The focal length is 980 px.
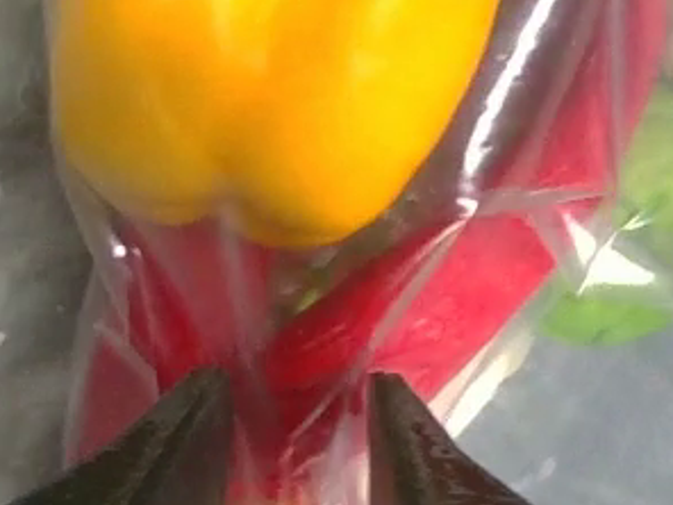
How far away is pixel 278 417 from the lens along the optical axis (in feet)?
0.482

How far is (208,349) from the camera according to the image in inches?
5.93

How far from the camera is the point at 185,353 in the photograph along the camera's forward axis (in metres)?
0.152

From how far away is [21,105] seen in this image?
18.5 cm

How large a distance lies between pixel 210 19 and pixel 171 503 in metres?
0.061

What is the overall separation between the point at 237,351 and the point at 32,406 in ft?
0.256

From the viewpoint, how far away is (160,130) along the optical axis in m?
0.131

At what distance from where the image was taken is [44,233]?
0.197 m

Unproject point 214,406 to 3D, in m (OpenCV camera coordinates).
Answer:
(-0.016, 0.020, 0.130)

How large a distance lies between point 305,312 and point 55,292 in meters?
0.078

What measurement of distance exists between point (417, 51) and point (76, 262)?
105 mm

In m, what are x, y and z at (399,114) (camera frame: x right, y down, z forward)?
(0.008, -0.018, 0.127)

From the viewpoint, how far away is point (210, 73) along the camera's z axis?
127 mm

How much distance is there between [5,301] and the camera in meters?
0.197

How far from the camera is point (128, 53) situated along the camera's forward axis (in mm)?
127

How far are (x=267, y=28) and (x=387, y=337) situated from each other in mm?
49

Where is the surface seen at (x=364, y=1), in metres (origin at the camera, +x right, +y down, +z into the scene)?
(0.004, -0.031, 0.123)

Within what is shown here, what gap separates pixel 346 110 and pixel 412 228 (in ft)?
0.100
